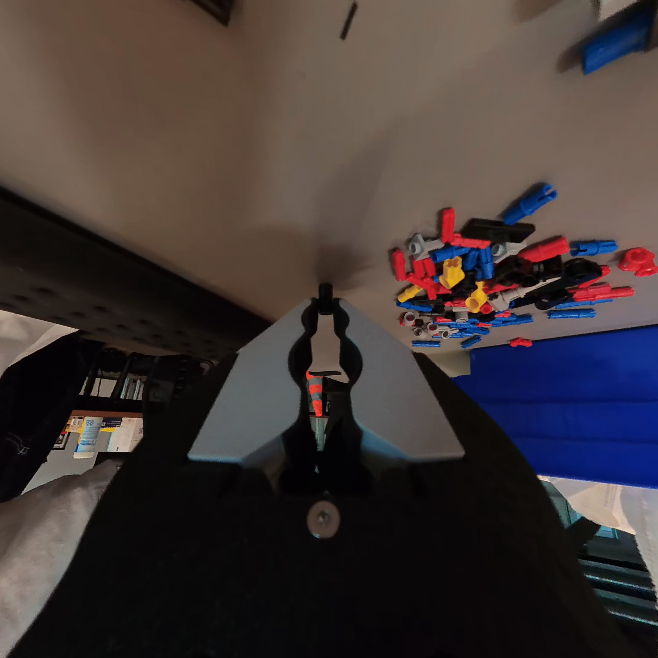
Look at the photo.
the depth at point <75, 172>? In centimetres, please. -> 8.8 cm
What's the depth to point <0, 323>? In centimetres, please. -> 21.2 cm
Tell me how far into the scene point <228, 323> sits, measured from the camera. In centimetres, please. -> 18.0 cm
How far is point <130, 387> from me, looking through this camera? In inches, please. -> 88.0 in
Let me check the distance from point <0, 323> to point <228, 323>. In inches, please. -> 7.5 in
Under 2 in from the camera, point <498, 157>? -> No
